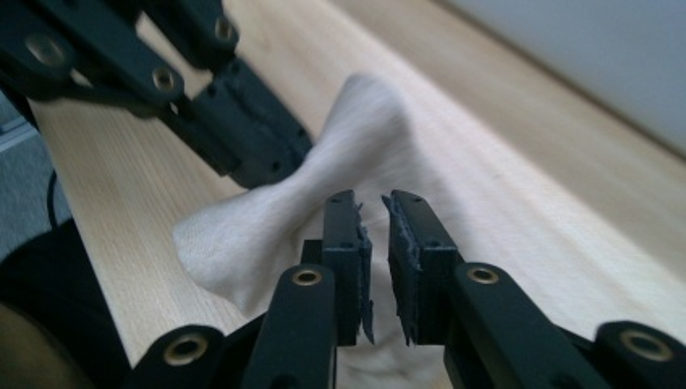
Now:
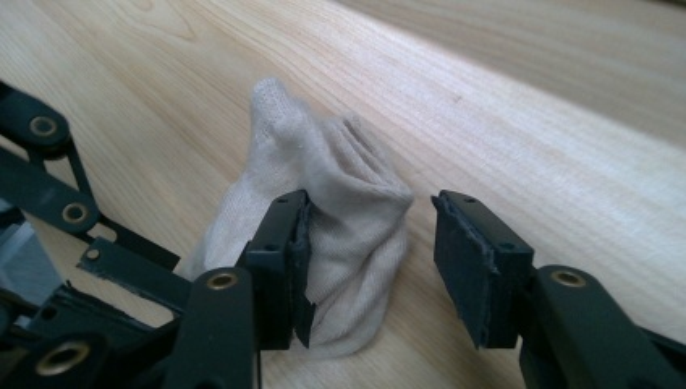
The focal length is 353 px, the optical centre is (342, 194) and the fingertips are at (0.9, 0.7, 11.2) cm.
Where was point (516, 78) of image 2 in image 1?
[549, 173]
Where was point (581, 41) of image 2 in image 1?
[602, 160]
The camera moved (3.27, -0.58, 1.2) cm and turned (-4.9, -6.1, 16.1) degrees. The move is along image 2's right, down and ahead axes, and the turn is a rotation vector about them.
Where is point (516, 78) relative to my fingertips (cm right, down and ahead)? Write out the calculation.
In image 1: (549, 173)
Lens distortion: small
With the camera's turn undone = (549, 173) rotated by (4.9, 6.1, -16.1) degrees = (587, 73)
Disparity in x = 587 - 516 = 71 px
Pixels from centre = 587 - 342 = 245 px
Depth = (focal length × move right - pixels from centre × move ahead) / disparity = (353 × 3.27 - 245 × 1.2) / 71 = (1154.31 - 294) / 71 = 860.31 / 71 = 12.1 cm
Right of the camera = (x - centre x) × depth / focal length = (516 - 342) × 12.1 / 353 = 6.0 cm
Down from the camera = (y - centre y) × depth / focal length = (78 - 194) × 12.1 / 353 = -4.0 cm
Offset = (right, down, depth) - fingertips = (6.0, -4.0, 12.1) - (0.9, 0.7, 11.2) = (5.1, -4.7, 0.9) cm
Between the fingers? no
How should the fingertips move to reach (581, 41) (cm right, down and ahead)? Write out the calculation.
In image 1: (602, 160)
Lens distortion: small
With the camera's turn undone = (602, 160) rotated by (4.9, 6.1, -16.1) degrees = (644, 40)
Disparity in x = 644 - 581 = 63 px
Pixels from centre = 644 - 342 = 302 px
Depth = (focal length × move right - pixels from centre × move ahead) / disparity = (353 × 3.27 - 302 × 1.2) / 63 = (1154.31 - 362.4) / 63 = 791.91 / 63 = 12.6 cm
Right of the camera ≈ 8.7 cm
Down from the camera ≈ -5.5 cm
Offset = (right, down, depth) - fingertips = (8.7, -5.5, 12.6) - (0.9, 0.7, 11.2) = (7.8, -6.2, 1.4) cm
Between the fingers? no
